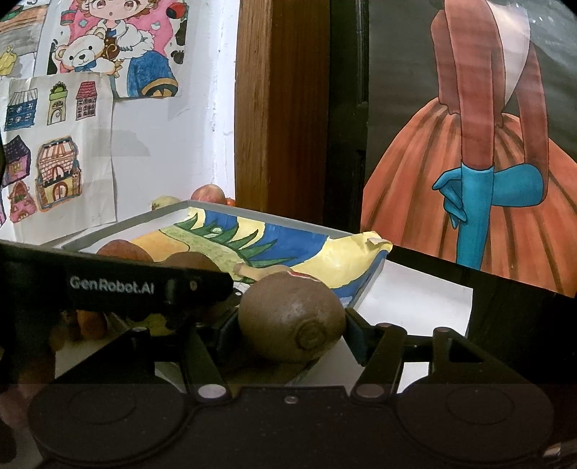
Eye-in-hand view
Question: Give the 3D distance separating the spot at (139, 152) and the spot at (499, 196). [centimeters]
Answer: About 69.0 cm, straight-line.

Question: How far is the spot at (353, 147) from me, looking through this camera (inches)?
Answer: Approximately 22.6 in.

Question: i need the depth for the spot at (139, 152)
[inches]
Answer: 15.4 in from the camera.

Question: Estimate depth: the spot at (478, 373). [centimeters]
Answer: Around 5.4 cm.

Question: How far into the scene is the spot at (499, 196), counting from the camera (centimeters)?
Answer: Its depth is about 42.1 cm.

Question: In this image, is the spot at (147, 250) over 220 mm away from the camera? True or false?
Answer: true

